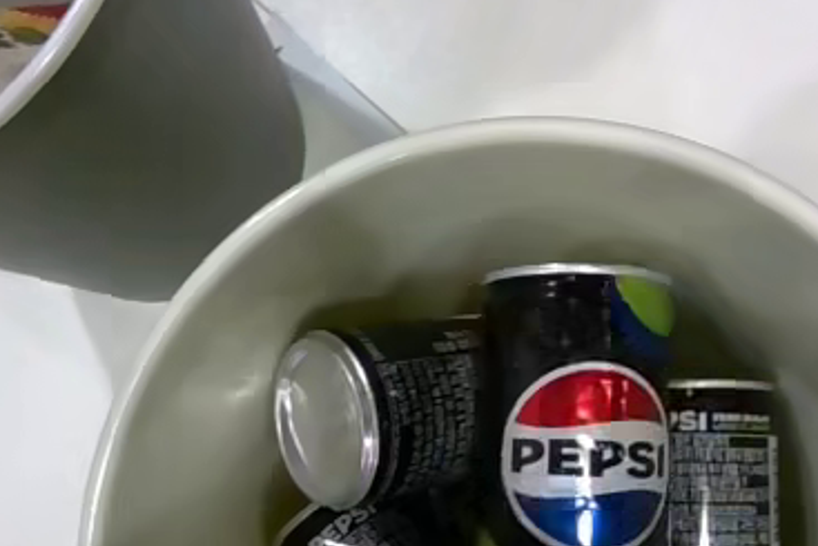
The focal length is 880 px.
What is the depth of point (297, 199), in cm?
21.2
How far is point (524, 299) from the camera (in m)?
0.238
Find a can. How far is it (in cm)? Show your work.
Position in the image: (576, 449)
Endpoints: (480, 473), (667, 475)
Size in pixels = √((667 − 480)² + (475 − 473)²) = 187 px
Actual size ≈ 5.1 cm
Depth = focal length × actual size ÷ size in pixels = 880 × 5.1 ÷ 187 = 24.0 cm
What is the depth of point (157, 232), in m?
0.361
